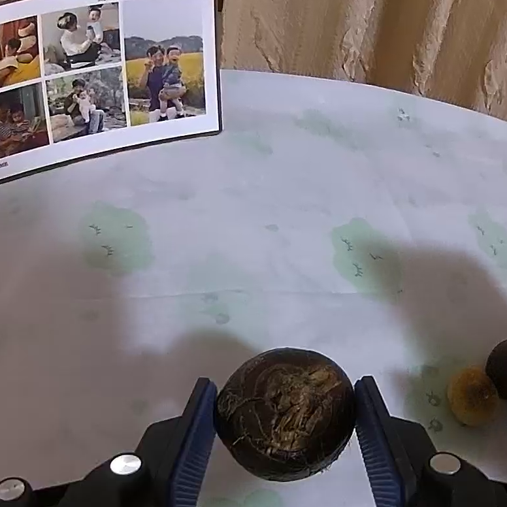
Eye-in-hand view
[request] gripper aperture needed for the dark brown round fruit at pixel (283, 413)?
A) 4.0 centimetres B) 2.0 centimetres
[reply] A
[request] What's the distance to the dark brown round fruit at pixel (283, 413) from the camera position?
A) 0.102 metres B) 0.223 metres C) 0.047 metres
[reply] A
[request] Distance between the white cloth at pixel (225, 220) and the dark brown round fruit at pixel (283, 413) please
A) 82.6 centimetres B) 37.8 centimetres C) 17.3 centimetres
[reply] C
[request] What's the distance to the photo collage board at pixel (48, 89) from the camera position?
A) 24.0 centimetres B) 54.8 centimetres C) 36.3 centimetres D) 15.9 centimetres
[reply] A
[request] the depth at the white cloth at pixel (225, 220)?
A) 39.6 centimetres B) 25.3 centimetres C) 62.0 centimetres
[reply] B
